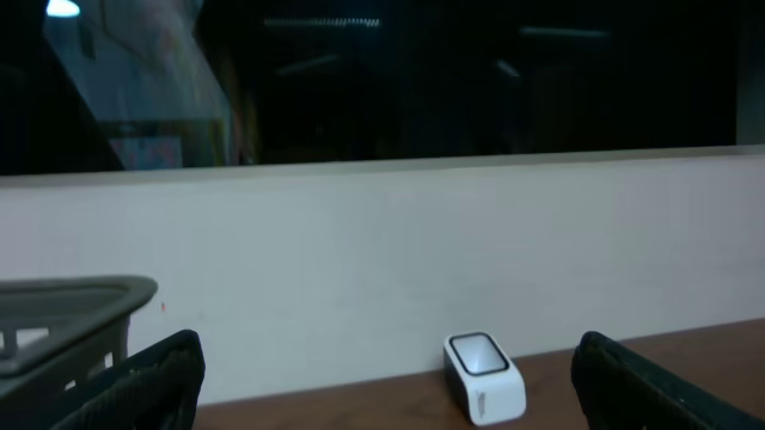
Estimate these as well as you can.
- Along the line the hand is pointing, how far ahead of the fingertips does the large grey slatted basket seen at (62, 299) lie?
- ~18.7 cm
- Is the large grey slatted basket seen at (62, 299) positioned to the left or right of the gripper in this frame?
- Left
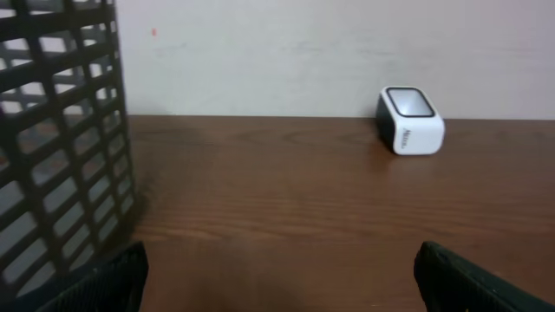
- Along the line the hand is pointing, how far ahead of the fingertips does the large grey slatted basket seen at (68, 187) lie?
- ~10.1 cm
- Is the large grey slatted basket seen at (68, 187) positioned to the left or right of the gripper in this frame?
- Left
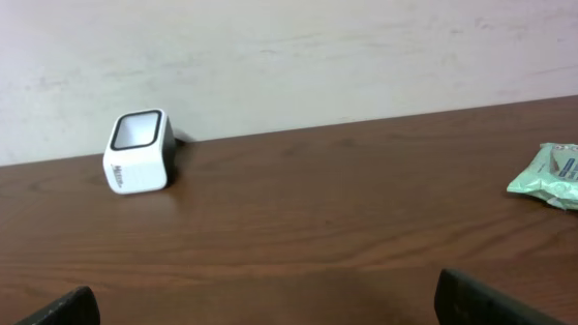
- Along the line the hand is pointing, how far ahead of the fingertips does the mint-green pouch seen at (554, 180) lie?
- ~23.8 cm
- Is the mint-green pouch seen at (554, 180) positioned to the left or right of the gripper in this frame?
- Right
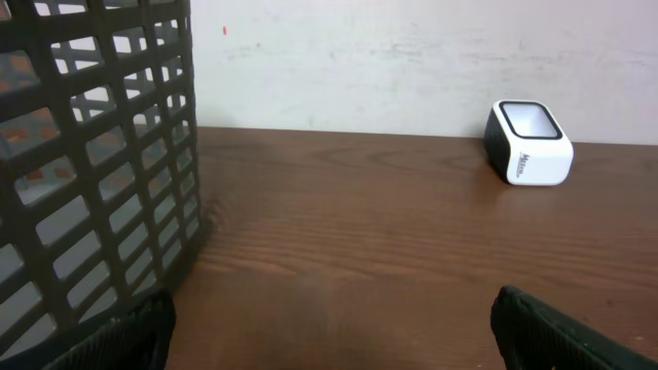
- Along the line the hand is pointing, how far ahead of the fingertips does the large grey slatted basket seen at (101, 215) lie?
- ~8.9 cm
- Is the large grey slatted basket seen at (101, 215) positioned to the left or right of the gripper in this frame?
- Left
